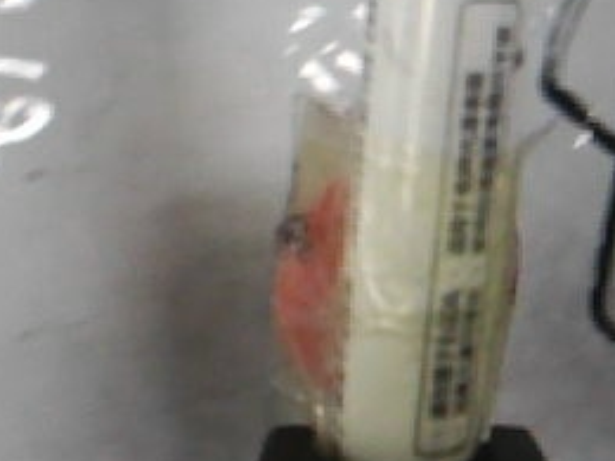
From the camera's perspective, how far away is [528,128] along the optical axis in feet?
0.553

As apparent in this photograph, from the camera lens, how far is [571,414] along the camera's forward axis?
0.186 meters

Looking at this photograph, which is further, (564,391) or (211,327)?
(564,391)

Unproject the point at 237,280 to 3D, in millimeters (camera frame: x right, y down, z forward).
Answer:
(-9, 6, 146)

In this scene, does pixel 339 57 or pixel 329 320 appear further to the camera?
pixel 339 57

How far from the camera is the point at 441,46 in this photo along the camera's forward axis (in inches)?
3.86

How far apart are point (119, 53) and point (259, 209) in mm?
27

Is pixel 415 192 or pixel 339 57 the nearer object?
pixel 415 192

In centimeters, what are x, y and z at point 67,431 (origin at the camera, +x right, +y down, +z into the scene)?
(-2.7, 2.3, 13.7)

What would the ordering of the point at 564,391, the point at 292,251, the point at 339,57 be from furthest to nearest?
the point at 564,391, the point at 339,57, the point at 292,251

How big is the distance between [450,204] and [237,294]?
0.161ft

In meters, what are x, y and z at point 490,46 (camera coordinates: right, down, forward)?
(0.016, -0.016, 0.099)

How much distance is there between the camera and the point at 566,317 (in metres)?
0.181

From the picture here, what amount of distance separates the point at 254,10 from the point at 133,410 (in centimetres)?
5.0

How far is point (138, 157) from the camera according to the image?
0.135 meters

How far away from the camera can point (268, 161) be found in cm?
14.5

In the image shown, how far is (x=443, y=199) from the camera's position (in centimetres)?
10.3

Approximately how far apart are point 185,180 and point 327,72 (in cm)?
2.4

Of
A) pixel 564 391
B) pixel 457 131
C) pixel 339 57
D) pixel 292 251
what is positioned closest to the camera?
pixel 457 131

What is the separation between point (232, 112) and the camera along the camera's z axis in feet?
0.464

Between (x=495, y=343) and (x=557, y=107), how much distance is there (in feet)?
0.229

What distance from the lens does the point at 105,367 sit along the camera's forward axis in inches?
5.45
